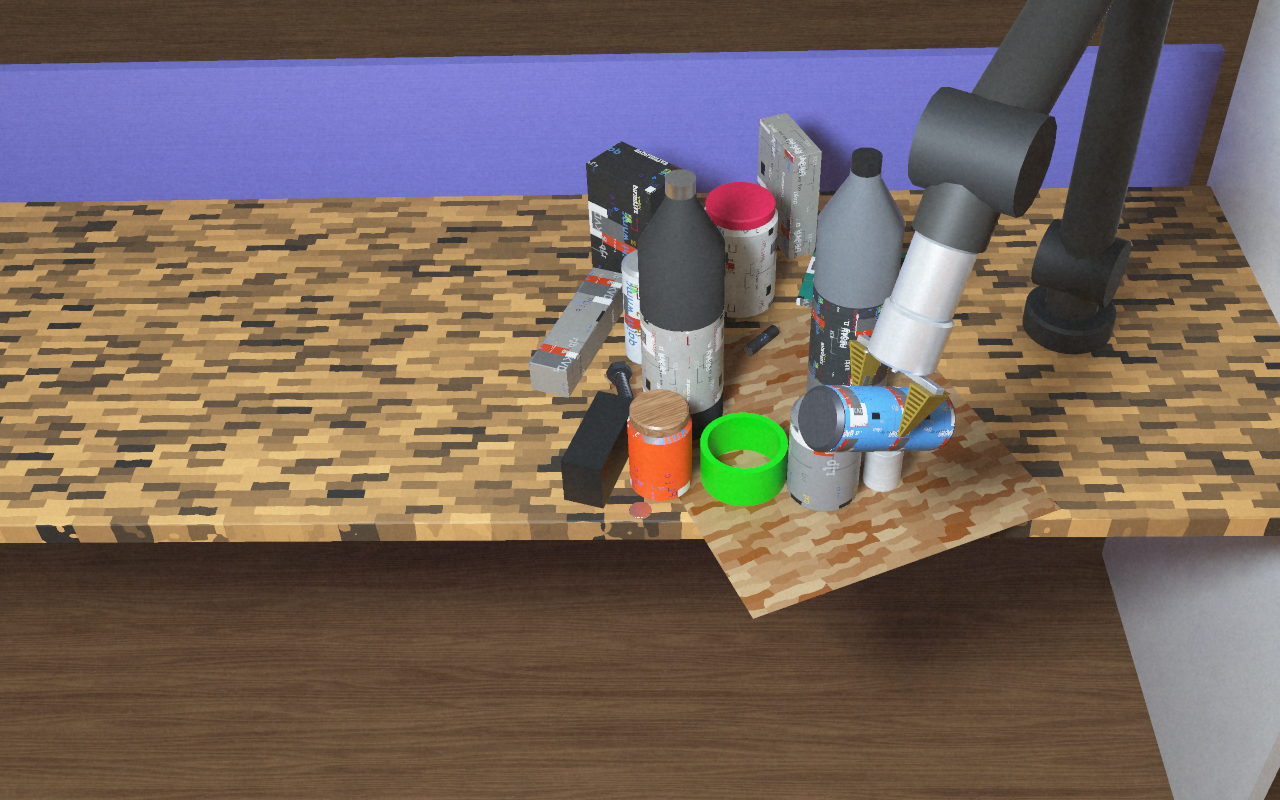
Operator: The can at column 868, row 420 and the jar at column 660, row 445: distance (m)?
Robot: 0.35
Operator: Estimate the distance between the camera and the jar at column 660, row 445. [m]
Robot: 1.42
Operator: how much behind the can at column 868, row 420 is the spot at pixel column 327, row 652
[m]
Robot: 1.17
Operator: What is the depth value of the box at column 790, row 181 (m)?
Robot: 1.71
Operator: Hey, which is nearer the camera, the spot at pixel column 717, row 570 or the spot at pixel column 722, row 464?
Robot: spot at pixel column 722, row 464
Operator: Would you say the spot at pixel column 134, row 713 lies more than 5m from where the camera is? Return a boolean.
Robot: false
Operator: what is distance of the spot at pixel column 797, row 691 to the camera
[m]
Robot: 2.20
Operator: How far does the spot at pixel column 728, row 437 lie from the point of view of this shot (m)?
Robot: 1.52
